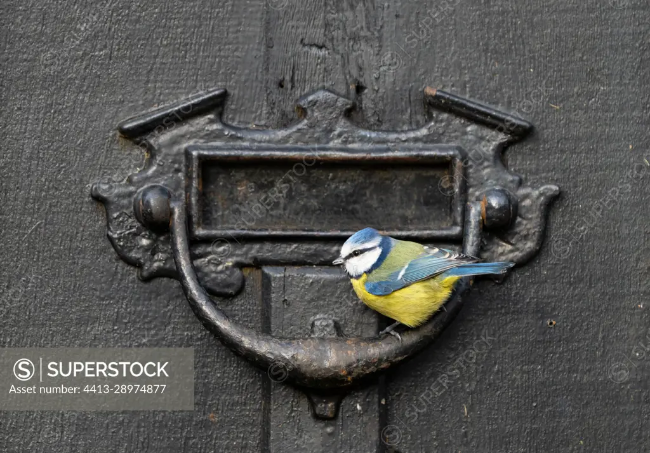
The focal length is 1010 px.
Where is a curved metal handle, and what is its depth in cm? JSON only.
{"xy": [313, 352], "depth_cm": 56.4}
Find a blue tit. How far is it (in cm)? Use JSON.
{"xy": [405, 274], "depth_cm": 62.0}
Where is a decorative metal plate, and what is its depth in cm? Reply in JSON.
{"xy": [332, 199], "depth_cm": 60.5}
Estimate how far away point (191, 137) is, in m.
0.600
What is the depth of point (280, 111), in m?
0.615
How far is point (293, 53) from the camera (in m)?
0.616
